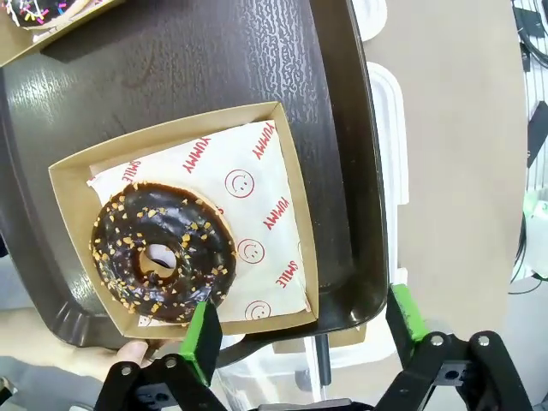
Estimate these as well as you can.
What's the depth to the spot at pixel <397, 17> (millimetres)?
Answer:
Approximately 316 mm
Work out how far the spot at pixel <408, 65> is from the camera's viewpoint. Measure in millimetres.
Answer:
Approximately 338 mm
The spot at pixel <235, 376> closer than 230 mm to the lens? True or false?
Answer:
False
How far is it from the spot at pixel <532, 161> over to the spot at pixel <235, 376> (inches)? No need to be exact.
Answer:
Approximately 30 in
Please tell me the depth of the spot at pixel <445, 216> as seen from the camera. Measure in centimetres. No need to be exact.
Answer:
Approximately 41 cm
